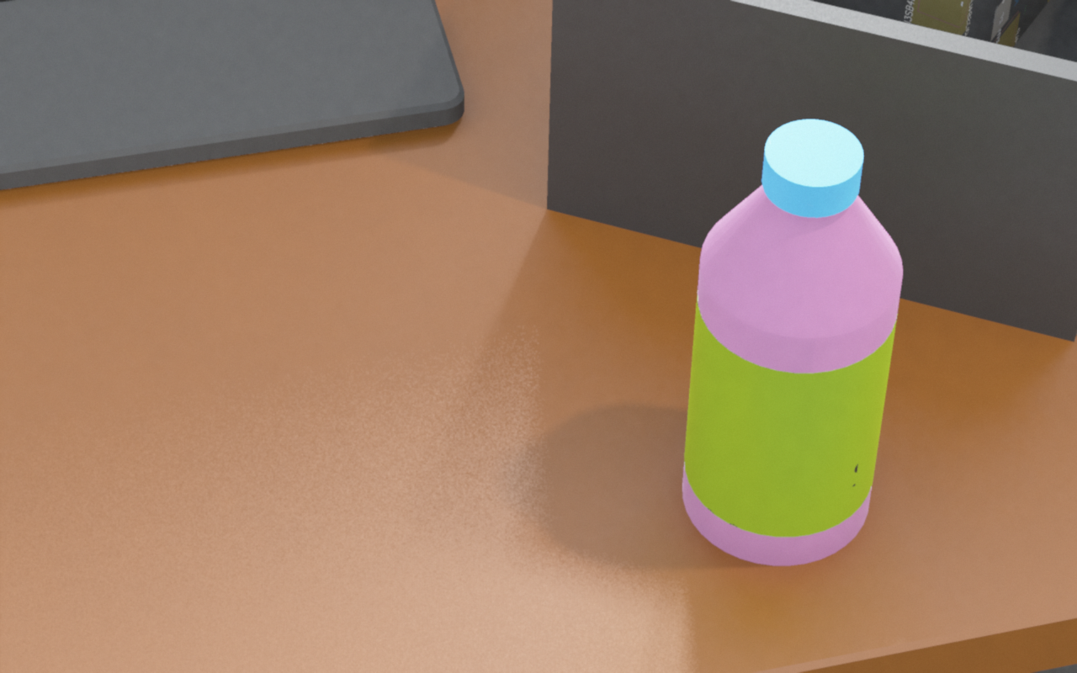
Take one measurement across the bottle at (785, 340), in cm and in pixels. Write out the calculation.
Actual span: about 6.3 cm
Edges: (694, 328), (890, 355)
Apparent span = sqrt((890 - 694)^2 + (355 - 328)^2) = 198 px
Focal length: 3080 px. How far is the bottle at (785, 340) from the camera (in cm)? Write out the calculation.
Distance = focal length * actual span / apparent span = 3080 * 6.3 / 198 = 98.0 cm
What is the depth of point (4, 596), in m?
1.017
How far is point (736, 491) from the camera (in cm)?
101.1
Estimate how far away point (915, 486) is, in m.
1.057
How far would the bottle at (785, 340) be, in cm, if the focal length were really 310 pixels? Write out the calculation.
Distance = focal length * actual span / apparent span = 310 * 6.3 / 198 = 9.9 cm
